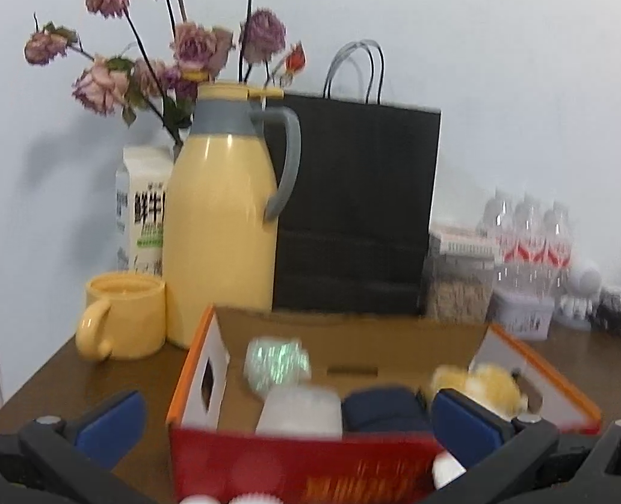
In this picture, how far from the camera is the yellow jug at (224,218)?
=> Approx. 0.490 metres.
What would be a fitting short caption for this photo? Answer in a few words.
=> Open box on a cluttered table
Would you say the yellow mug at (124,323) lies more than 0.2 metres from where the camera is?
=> Yes.
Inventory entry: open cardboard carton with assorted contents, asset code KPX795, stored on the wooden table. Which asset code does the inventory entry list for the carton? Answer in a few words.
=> KPX795
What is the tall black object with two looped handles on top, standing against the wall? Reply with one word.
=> Bag
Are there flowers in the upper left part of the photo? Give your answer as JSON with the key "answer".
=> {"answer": "yes"}
